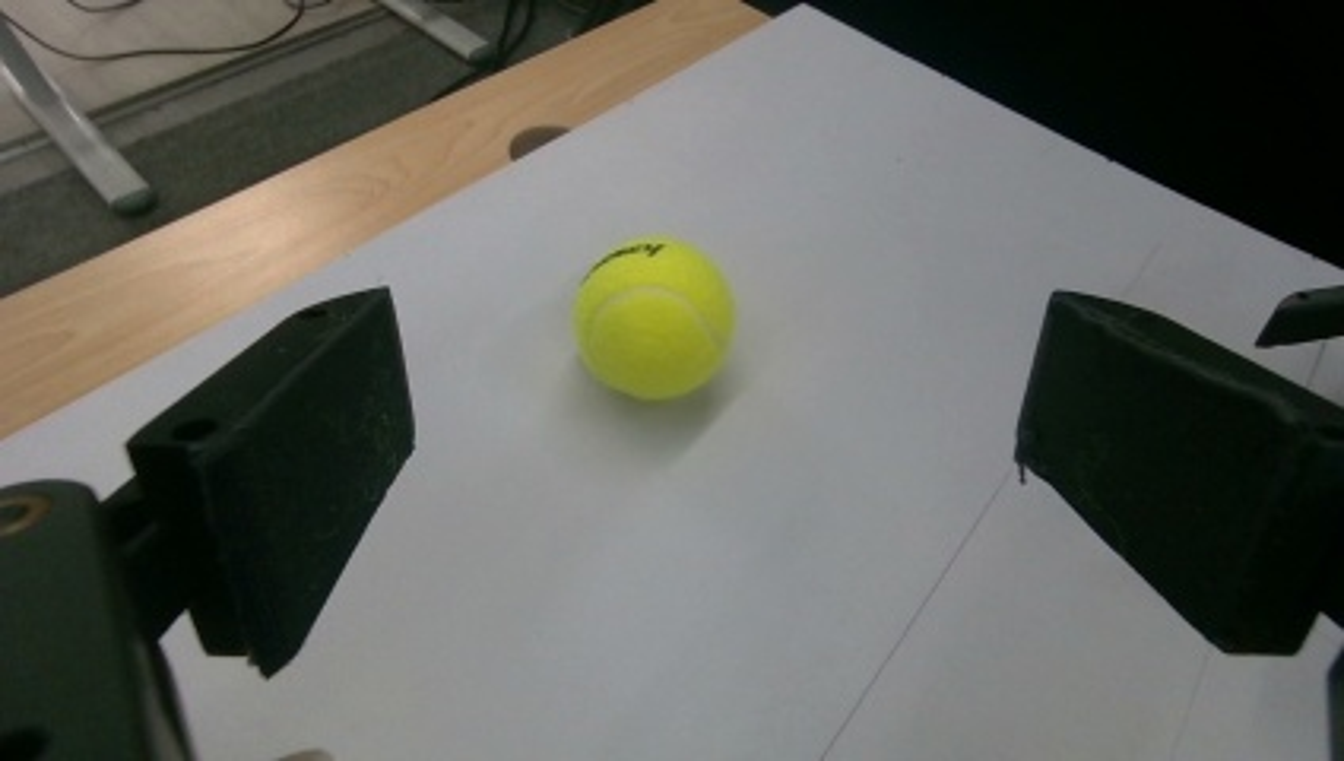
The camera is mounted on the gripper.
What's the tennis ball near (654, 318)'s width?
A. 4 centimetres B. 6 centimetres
B
